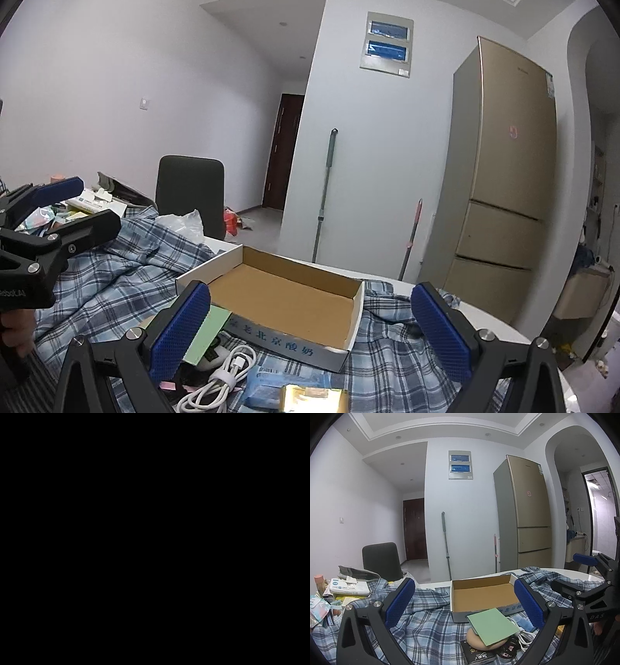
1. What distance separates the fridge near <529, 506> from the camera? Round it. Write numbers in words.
one hundred six centimetres
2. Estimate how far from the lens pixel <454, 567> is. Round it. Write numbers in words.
one hundred forty-nine centimetres
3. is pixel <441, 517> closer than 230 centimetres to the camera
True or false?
true
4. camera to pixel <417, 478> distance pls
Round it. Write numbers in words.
two hundred seventy-three centimetres
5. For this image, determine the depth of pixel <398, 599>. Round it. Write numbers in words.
seven centimetres
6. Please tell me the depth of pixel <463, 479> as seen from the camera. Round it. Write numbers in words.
one hundred forty-two centimetres
